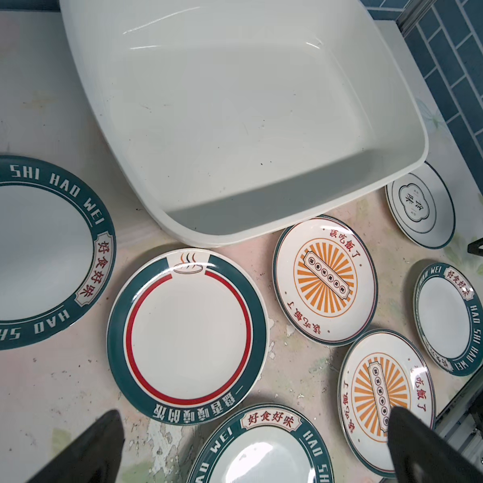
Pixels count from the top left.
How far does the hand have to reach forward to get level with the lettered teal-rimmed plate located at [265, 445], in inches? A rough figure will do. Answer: 5 inches.
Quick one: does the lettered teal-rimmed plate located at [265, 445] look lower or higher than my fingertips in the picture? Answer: Lower.
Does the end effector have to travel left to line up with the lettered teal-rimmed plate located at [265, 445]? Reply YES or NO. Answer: NO.
